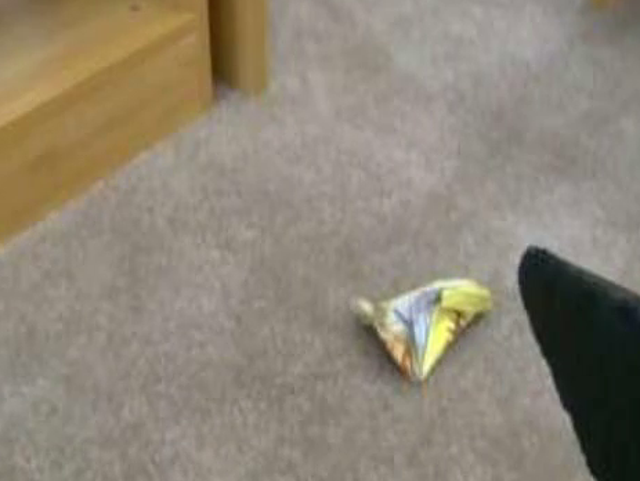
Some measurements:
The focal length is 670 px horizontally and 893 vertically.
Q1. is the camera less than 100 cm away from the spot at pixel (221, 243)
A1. Yes.

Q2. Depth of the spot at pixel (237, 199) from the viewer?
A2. 63.8 cm.

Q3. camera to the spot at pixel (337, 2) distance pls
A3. 92.2 cm.

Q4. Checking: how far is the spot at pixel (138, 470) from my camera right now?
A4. 44.0 cm.

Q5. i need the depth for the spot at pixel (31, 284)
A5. 55.7 cm.

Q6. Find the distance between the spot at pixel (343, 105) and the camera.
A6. 75.0 cm.

